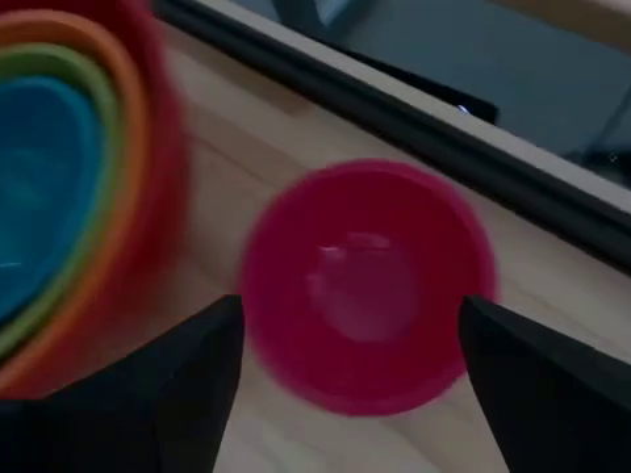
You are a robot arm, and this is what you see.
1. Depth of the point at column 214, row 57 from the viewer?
0.325 metres
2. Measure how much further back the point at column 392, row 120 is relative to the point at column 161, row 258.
0.053 metres
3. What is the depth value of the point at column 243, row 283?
0.185 metres
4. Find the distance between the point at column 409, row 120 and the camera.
0.252 metres
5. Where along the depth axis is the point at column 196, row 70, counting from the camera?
0.325 metres
